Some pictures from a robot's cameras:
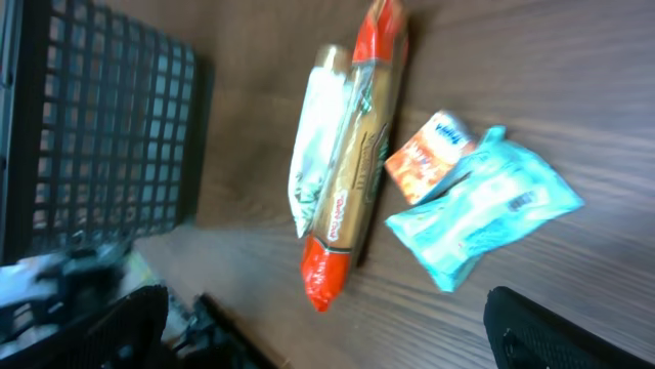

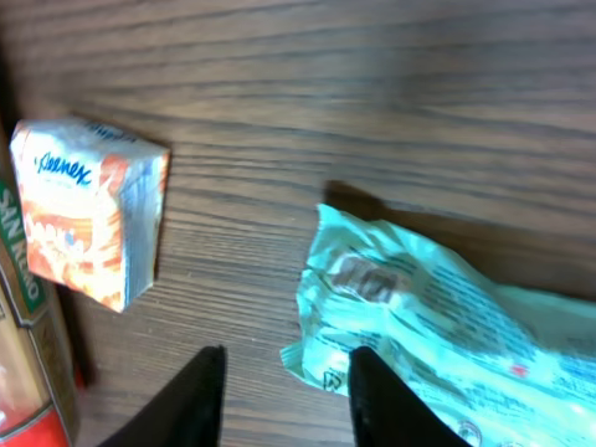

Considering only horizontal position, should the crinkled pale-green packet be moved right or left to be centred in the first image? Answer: left
